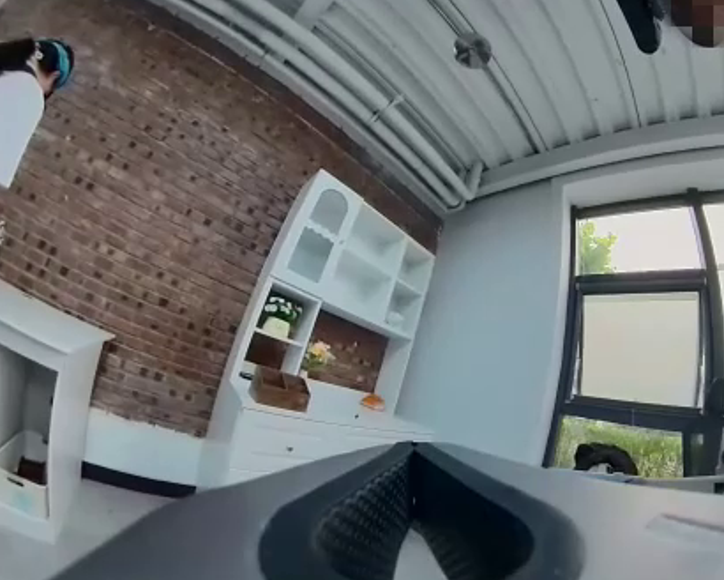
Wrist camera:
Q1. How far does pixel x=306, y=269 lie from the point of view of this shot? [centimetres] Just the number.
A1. 136.8

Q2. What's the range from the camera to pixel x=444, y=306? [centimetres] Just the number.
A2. 206.3

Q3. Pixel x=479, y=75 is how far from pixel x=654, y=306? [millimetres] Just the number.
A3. 1960

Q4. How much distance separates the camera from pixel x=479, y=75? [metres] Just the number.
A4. 1.454

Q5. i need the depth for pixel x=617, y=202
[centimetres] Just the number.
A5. 147.0

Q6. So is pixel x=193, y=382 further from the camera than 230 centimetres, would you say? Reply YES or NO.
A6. NO

